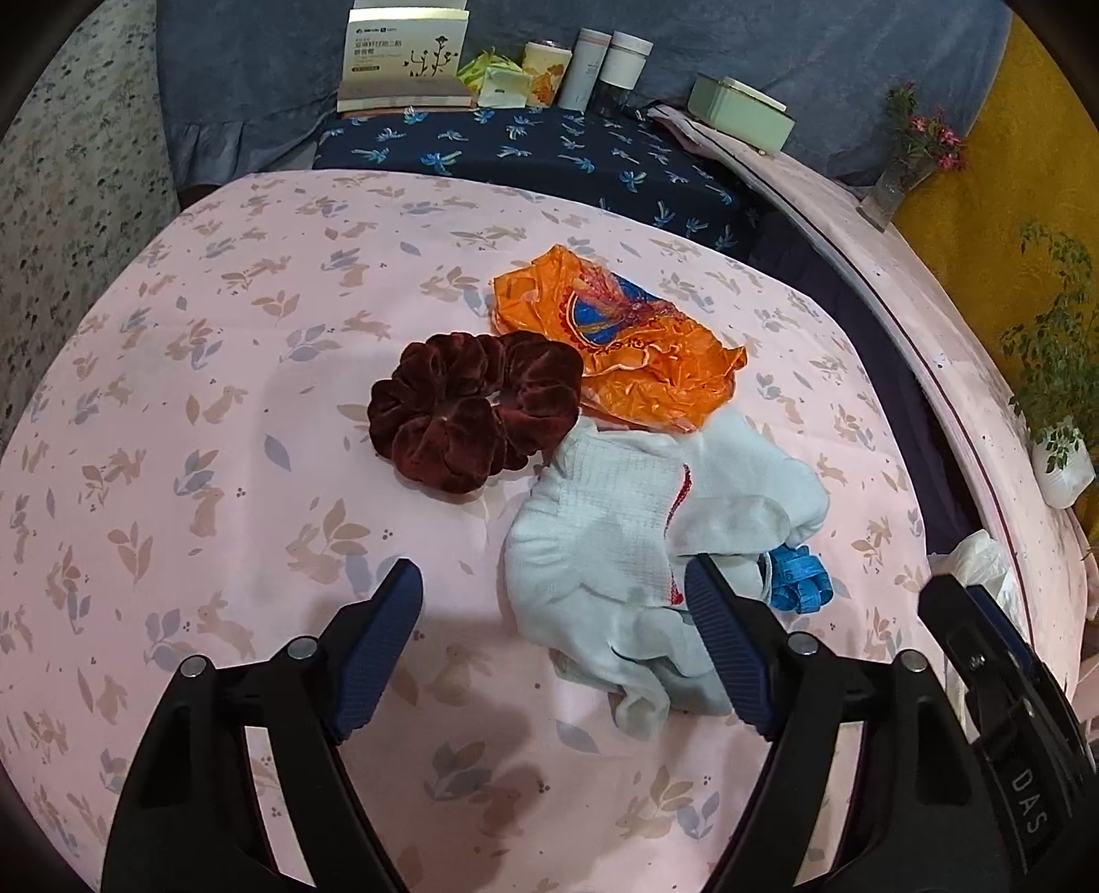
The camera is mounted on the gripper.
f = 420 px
Question: Suppose the image were accidentally flipped horizontally. Would the dark red scrunchie at pixel <433, 417> then show up to the left or right of the blue scrunchie at pixel <799, 581>?
Answer: Right

Question: Imagine a barrier running down the right edge of the frame. Which would be nearer to it sideways, the dark red scrunchie at pixel <433, 417> or the orange wrapper?
Answer: The orange wrapper

Question: Would the blue scrunchie at pixel <799, 581> have a smaller row number than the dark red scrunchie at pixel <433, 417> in an image array where row 0 is the top?
Answer: No

Question: After setting the jaws for the blue scrunchie at pixel <799, 581> and then reaching for the dark red scrunchie at pixel <433, 417>, is the jaw gap too narrow or too wide?
Answer: Too narrow

Question: Which should you avoid if you want the smaller object, the dark red scrunchie at pixel <433, 417> or the blue scrunchie at pixel <799, 581>?
Answer: The dark red scrunchie

